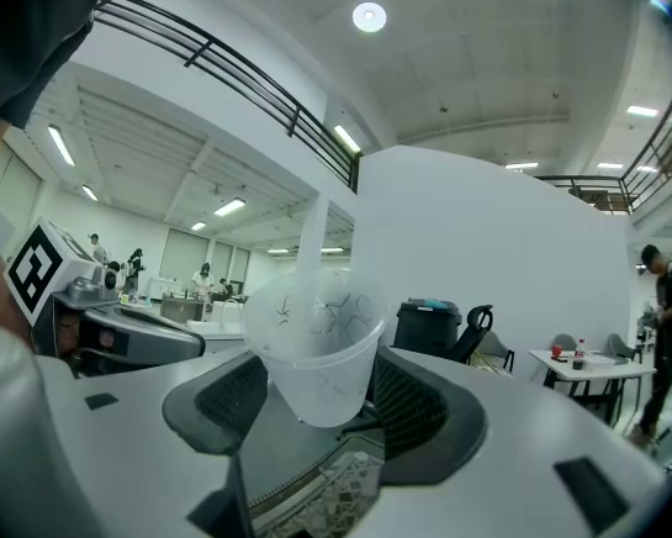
Prompt: Which one is less deep in the scene, pixel 324,189 or pixel 152,226?
a: pixel 152,226 b: pixel 324,189
Response: b: pixel 324,189

Prompt: Please compare pixel 453,309 and pixel 159,185 and say which is nearer to the camera.
a: pixel 453,309 b: pixel 159,185
Response: a: pixel 453,309

Prompt: Estimate depth: pixel 302,168.
a: 2.1 m b: 1.0 m
Response: a: 2.1 m

Prompt: Looking at this photo, what's the depth of pixel 396,110?
a: 8.2 m b: 16.2 m c: 2.1 m d: 4.1 m
Response: d: 4.1 m

Prompt: i need the depth for pixel 416,328
a: 0.8 m b: 1.6 m
Response: b: 1.6 m

Prompt: How far is pixel 324,189 located from pixel 152,226?
a: 5.3 m b: 2.5 m
Response: a: 5.3 m

Prompt: Work out how far pixel 396,110 is from pixel 159,185.
a: 9.7 m b: 6.1 m
Response: b: 6.1 m

Prompt: Compute the norm of the vector from pixel 453,309 to pixel 416,328. Round it.
Response: 0.4 m

